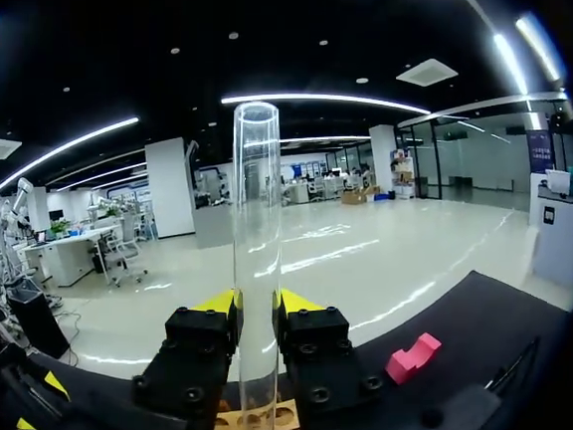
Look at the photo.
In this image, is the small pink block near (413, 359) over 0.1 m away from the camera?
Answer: yes
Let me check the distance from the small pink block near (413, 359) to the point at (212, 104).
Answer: roughly 4.23 m
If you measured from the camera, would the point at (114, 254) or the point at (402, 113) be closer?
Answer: the point at (114, 254)
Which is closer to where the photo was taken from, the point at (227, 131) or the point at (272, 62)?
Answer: the point at (272, 62)
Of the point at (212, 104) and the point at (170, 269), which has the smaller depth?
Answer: the point at (170, 269)
